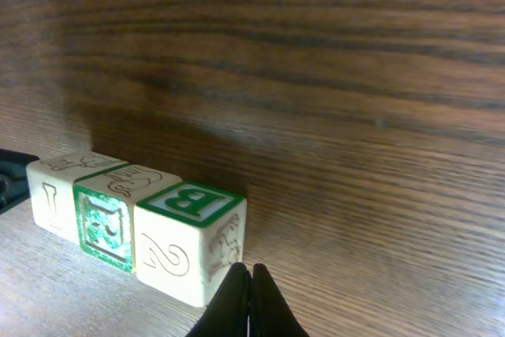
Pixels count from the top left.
- Seen from the camera, is the motion left or right when the hand shifts sideways from where the green-bordered cube at (190, 218) is to where the pale cube at (53, 173) is?
- left
- Scanning sideways across the image, starting from which edge, left or right, would the pale cube at (53, 173) turn up later?
- right
